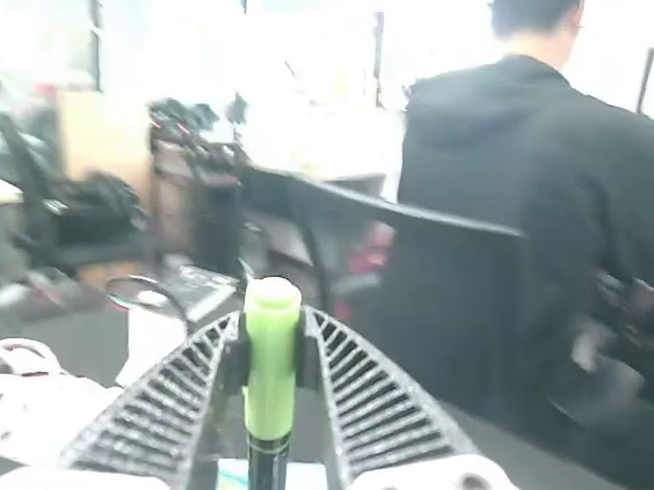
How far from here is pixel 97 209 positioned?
203.4cm

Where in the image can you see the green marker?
(271, 353)

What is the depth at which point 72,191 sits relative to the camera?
79.57 inches

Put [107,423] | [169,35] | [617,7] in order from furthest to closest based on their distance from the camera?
[169,35] → [617,7] → [107,423]

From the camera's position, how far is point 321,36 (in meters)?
2.77

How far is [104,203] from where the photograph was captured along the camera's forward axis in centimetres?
207.4

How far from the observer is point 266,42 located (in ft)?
9.87

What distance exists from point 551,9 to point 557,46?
5.5 cm

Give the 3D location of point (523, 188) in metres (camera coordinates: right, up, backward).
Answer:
(0.268, 0.078, -0.730)

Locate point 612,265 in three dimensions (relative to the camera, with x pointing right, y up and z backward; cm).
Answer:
(38.6, -2.8, -73.1)

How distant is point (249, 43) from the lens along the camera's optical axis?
307.0 cm

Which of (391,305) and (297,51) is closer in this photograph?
(391,305)

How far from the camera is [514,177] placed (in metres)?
0.74

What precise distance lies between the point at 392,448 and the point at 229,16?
3232 millimetres

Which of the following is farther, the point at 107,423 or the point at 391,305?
the point at 391,305

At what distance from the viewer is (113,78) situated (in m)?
2.71

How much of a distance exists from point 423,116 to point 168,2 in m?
2.44

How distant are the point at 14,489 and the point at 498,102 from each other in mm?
797
